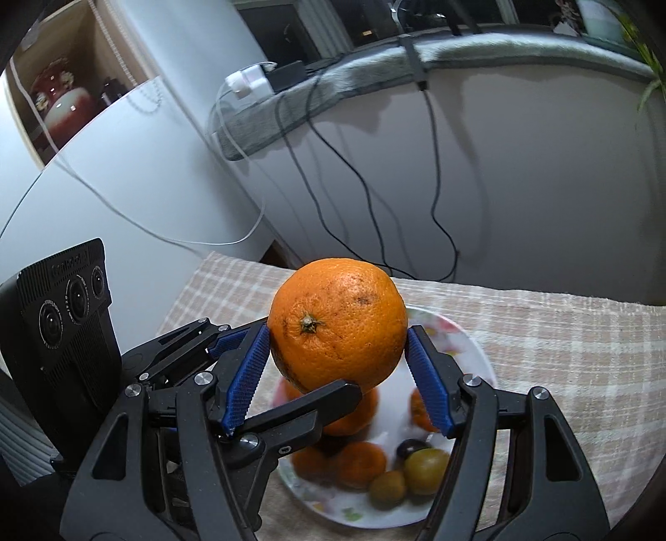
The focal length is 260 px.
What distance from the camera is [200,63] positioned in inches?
15.33

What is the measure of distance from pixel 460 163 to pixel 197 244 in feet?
1.670

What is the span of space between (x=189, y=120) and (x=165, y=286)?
0.356 metres

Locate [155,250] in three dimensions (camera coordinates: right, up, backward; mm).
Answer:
(-350, 24, -410)

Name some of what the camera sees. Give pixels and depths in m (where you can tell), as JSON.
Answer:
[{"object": "dark grape", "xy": [410, 447], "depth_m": 0.133}, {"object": "white cabinet", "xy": [104, 179]}, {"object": "beige checked tablecloth", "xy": [562, 341]}, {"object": "white flowered plate", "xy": [466, 354], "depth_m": 0.157}]

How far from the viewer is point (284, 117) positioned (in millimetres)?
349

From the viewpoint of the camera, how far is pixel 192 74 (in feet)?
1.259

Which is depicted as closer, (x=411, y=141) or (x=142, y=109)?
(x=411, y=141)

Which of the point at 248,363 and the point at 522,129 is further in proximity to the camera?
the point at 522,129

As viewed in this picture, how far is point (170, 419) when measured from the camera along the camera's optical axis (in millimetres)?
59

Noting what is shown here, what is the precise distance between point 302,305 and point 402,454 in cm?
12.6

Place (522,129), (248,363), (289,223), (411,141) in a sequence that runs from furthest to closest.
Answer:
(289,223)
(411,141)
(522,129)
(248,363)

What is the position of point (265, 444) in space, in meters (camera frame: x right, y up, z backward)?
(-0.024, -0.064, -0.071)

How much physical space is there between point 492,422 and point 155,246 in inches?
21.17

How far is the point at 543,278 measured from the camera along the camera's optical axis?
1.177 ft

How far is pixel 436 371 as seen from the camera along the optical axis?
80mm

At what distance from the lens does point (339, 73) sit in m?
0.258

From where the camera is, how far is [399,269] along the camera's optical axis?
1.813 feet
